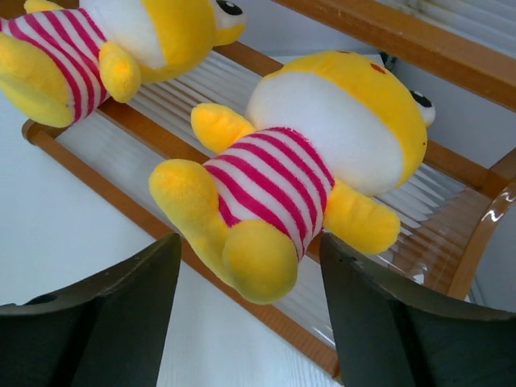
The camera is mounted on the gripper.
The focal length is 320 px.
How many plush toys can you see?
I can see two plush toys.

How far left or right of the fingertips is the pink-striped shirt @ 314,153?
Close to 3.5 centimetres to the right.

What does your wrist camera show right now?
It shows yellow and white plush toys in pink-striped tops on a slatted rack with brown edges, with my two dark gripper fingers reaching in from the bottom.

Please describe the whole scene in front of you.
A yellow and white stuffed toy in a pink and white striped top lies on a rack of pale slats with brown rails, just beyond my dark gripper fingers. A similar toy is partly cut off at the upper left. A plain, pale surface fills the lower left, and there is a greyish-white background behind the rack.

